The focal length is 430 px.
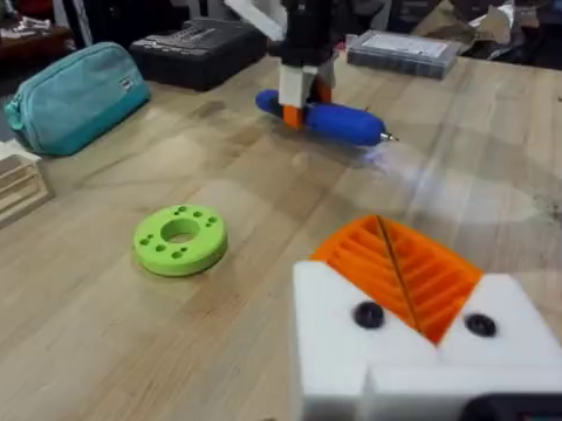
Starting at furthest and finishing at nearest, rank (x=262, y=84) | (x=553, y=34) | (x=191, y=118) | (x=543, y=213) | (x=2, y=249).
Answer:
1. (x=553, y=34)
2. (x=262, y=84)
3. (x=191, y=118)
4. (x=543, y=213)
5. (x=2, y=249)

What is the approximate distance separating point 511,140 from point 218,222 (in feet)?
1.43

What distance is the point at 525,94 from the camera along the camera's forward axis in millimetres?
729

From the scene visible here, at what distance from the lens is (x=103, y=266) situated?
404 mm

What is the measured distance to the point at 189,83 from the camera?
743 mm

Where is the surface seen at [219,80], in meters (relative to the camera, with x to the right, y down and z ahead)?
(-0.110, -0.233, 0.761)

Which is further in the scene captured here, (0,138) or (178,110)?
(0,138)

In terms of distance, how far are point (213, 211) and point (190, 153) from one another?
0.14 metres

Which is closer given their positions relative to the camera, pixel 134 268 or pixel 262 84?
pixel 134 268

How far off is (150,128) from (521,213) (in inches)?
19.78

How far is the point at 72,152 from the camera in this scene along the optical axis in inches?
22.47

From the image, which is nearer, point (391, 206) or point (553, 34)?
point (391, 206)

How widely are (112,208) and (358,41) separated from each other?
614mm

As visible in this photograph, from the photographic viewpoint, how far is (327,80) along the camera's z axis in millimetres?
563

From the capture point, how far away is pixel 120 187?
0.51 m

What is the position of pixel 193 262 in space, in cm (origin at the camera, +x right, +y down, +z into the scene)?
(-7.9, 4.7, 38.4)

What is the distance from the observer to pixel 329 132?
1.825 ft

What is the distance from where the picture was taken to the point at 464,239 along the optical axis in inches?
17.21

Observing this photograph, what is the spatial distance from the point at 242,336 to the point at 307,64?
33.1 centimetres

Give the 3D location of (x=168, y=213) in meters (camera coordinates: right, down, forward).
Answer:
(-0.116, 0.003, 0.434)

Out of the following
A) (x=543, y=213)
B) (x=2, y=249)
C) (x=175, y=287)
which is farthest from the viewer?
(x=543, y=213)

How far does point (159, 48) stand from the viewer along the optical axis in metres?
0.74

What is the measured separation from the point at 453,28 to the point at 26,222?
4.415 ft
